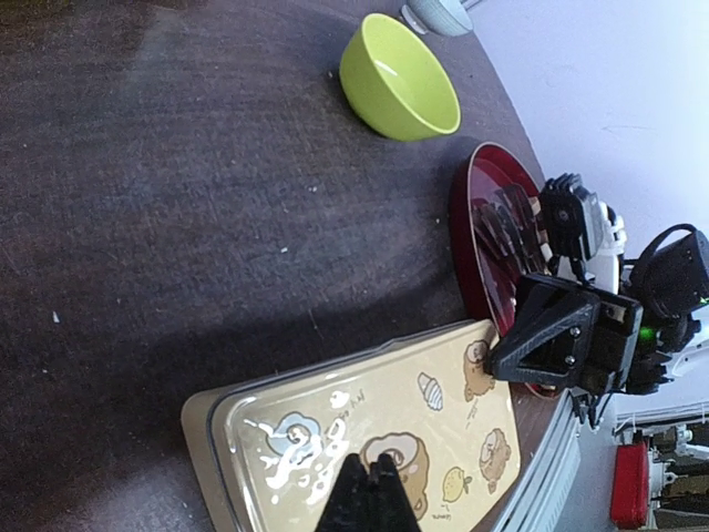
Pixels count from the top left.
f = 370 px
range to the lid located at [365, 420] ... 14.3 centimeters.
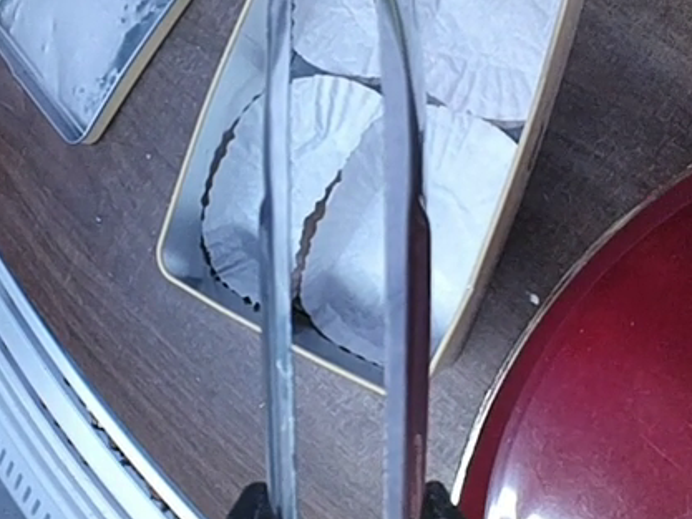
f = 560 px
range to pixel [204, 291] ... 21.1 centimeters.
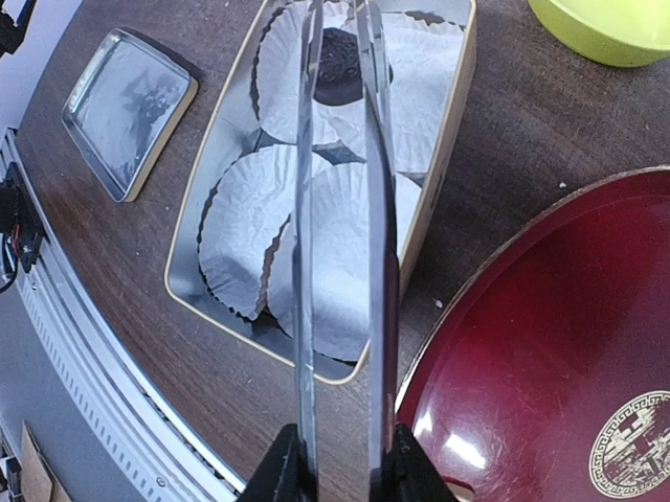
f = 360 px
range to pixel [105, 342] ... 26.6 centimeters.
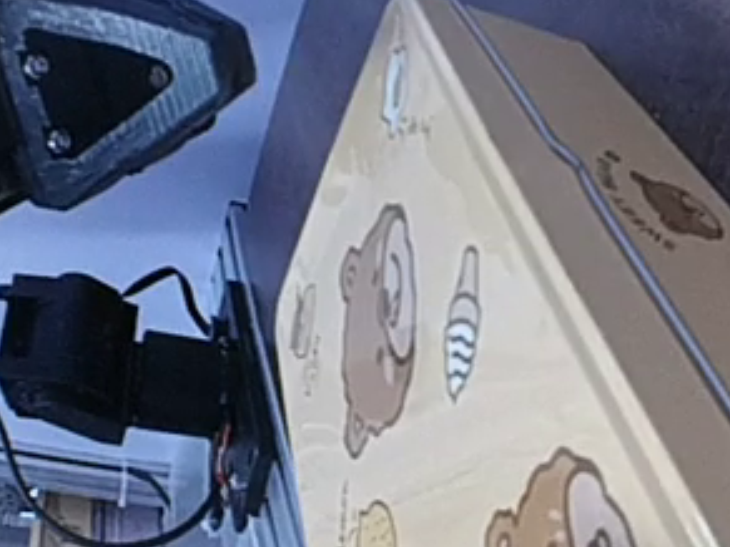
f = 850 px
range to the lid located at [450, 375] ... 14.2 centimeters.
